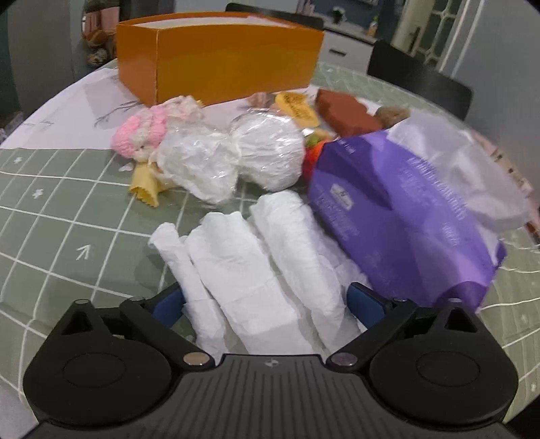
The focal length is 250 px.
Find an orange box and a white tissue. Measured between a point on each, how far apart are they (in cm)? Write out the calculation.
Orange box: at (212, 57), depth ≈ 25.3 cm
White tissue: at (231, 262), depth ≈ 14.3 cm
Gap across the image ≈ 23.3 cm
Depth gap = 25.3 - 14.3 = 11.0 cm
Straight-line distance = √(gap across the image² + depth gap²) = √(23.3² + 11.0²) = 25.8 cm
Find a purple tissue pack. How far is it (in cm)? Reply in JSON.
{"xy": [409, 232], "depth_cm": 13.1}
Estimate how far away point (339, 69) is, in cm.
57.3
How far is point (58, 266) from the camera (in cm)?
13.6
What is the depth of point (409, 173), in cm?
14.4
